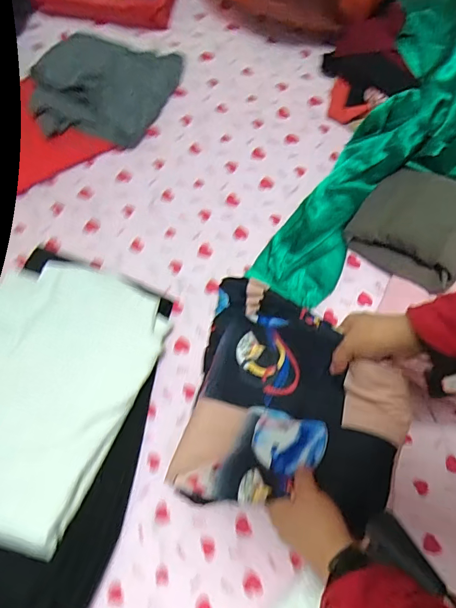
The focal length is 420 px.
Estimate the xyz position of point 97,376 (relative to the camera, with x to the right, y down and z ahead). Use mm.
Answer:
(-171, 95, 549)

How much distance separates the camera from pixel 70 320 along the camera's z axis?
57.1cm

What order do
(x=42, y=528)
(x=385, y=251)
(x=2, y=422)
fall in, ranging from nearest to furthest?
(x=42, y=528) < (x=2, y=422) < (x=385, y=251)

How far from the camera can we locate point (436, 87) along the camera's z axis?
583mm

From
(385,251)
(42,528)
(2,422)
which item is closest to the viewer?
(42,528)

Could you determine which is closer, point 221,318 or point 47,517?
point 47,517

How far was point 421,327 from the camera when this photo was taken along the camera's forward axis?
15.71 inches

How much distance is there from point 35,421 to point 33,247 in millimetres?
265

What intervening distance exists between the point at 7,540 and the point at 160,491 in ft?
0.56

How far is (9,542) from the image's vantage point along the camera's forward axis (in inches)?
18.15

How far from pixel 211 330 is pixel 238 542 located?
0.27 meters

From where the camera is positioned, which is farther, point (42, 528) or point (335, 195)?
point (335, 195)

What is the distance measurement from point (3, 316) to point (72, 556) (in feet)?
1.04

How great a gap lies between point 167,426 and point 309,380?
19.5cm

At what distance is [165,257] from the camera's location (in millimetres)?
635

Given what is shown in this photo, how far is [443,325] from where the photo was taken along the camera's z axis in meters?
0.38

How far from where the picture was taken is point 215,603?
49.1 cm

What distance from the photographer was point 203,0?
30.44 inches

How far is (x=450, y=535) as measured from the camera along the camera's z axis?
0.50 meters

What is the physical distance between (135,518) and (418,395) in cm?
39.8

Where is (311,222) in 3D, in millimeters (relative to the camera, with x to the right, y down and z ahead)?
(126, -124, 637)

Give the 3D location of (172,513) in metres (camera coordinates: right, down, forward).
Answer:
(-0.068, 0.260, 0.521)

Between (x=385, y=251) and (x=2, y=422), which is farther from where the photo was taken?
(x=385, y=251)
